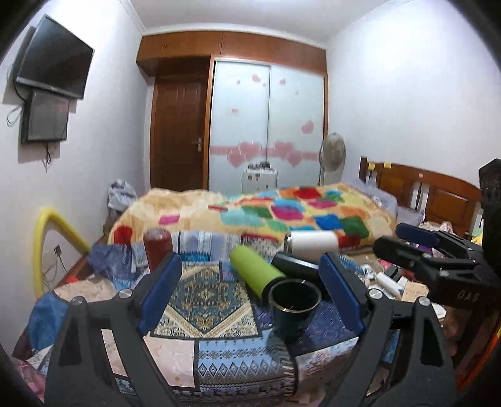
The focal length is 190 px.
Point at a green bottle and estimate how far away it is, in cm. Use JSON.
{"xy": [255, 271], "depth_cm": 36.1}
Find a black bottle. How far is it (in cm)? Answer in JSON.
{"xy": [294, 266], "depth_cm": 38.1}
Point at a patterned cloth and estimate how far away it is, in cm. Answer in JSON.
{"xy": [204, 301], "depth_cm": 33.6}
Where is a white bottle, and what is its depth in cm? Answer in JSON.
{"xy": [313, 242], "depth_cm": 46.1}
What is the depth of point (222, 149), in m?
2.200
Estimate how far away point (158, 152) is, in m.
2.593
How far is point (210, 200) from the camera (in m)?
1.093
